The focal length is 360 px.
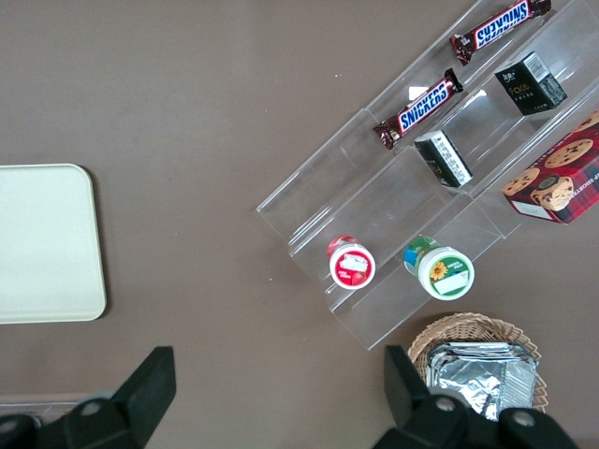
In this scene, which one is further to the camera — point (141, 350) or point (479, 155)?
point (141, 350)

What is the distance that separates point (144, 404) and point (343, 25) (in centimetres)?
58.3

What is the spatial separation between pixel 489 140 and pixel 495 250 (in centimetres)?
19.7

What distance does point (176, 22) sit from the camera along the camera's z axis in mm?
550

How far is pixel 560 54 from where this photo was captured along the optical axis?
49.7 cm

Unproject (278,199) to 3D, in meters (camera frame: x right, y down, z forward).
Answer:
(-0.042, -0.042, 0.595)

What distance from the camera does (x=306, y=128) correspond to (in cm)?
57.7

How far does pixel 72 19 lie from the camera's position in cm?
54.7

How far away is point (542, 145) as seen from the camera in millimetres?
437

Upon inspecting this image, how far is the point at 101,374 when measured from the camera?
25.15 inches

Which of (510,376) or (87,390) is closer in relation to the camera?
(510,376)

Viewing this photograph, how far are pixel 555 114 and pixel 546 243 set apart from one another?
0.837 feet

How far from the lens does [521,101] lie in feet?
1.529

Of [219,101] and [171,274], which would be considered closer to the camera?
[219,101]

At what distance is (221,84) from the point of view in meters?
0.565

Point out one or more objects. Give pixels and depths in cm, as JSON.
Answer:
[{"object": "green gum", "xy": [438, 270], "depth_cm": 37.4}, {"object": "red bottle", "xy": [353, 263], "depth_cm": 43.6}, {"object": "cream tray", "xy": [47, 243], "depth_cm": 59.9}, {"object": "foil tray", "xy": [487, 373], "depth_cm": 57.9}]

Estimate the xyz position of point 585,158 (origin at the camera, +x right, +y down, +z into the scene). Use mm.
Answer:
(288, -68, 365)

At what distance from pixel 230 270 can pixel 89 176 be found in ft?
0.906
